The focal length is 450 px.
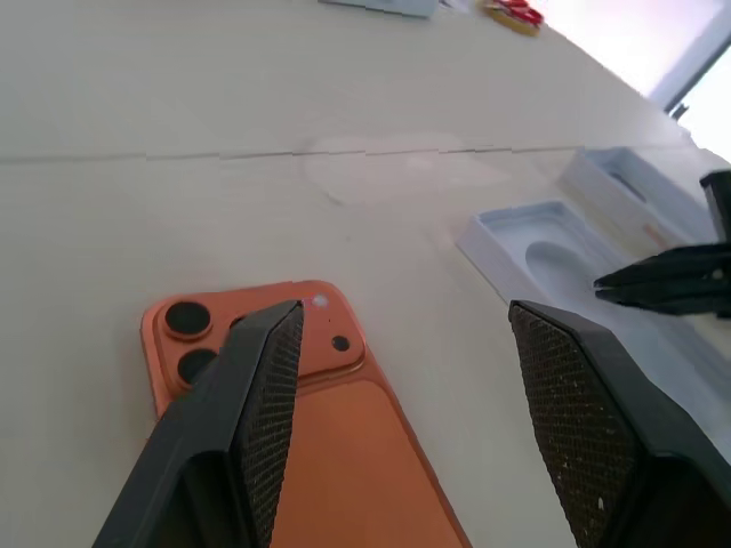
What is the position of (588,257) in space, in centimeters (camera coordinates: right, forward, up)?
(14.8, 29.8, 1.2)

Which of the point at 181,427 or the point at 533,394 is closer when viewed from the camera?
the point at 181,427

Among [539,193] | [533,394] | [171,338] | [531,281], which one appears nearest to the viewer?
[533,394]

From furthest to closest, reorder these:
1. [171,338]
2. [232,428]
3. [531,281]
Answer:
[531,281] > [171,338] > [232,428]

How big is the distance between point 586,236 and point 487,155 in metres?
0.111

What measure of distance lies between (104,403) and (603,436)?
14.1 centimetres

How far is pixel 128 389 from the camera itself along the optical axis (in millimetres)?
148

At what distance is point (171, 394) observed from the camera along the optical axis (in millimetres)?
136

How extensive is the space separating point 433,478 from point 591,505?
0.305 ft

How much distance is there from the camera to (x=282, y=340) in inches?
3.31

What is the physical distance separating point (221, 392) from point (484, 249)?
213mm

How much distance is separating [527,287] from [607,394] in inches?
7.19

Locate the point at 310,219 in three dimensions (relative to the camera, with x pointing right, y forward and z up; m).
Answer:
(-0.029, 0.237, 0.029)

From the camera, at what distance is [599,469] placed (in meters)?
0.066

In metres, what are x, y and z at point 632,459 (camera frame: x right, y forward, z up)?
(0.035, 0.058, -0.024)

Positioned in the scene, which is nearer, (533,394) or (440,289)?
(533,394)

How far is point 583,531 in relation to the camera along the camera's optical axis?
70mm

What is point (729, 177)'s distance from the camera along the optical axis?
24.6 cm

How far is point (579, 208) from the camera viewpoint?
37.0cm

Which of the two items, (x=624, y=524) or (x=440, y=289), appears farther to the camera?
(x=440, y=289)

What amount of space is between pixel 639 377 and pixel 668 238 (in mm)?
353

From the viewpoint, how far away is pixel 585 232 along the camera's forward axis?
312mm

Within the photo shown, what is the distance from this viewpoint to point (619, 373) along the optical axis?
0.067 meters
